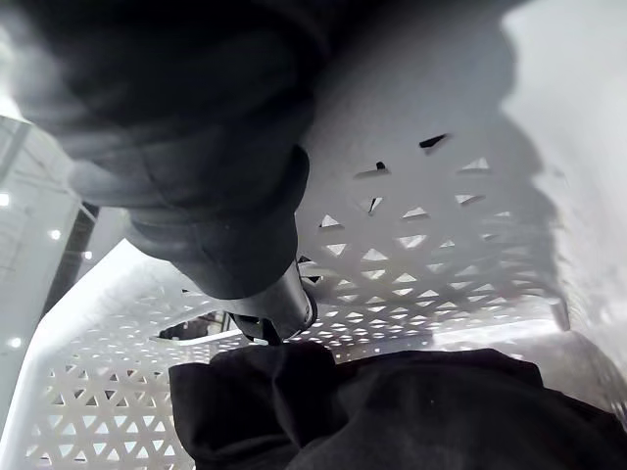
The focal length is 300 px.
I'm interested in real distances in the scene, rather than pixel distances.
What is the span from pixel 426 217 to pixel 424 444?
71mm

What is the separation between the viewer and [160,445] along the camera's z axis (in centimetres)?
21.8

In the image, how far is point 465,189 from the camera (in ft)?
0.240

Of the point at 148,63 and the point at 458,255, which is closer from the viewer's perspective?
the point at 148,63

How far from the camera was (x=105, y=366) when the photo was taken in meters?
0.203

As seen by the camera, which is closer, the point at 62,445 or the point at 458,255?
the point at 458,255

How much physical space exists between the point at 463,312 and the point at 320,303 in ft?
0.255

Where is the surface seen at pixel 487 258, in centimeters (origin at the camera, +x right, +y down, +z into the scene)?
(6.4, 0.5, 10.5)

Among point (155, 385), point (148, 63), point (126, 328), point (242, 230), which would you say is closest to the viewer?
point (148, 63)

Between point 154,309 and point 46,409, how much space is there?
13.5cm

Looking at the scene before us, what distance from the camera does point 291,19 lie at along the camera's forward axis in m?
0.040

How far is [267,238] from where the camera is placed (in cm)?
6.9

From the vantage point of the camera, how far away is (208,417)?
0.178m

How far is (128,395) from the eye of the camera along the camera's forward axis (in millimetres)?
214

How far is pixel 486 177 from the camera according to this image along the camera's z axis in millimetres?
69

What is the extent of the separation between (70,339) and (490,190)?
7.90 inches

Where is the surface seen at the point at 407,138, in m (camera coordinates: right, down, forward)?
(0.021, -0.022, 0.061)

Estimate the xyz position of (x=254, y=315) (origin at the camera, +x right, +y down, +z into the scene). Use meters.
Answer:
(-0.017, 0.023, 0.097)

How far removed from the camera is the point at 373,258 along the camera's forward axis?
10.5 centimetres

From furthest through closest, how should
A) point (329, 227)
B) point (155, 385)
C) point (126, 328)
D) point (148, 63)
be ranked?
point (155, 385) → point (126, 328) → point (329, 227) → point (148, 63)

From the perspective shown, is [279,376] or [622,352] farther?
[279,376]

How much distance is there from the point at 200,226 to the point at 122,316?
0.301ft
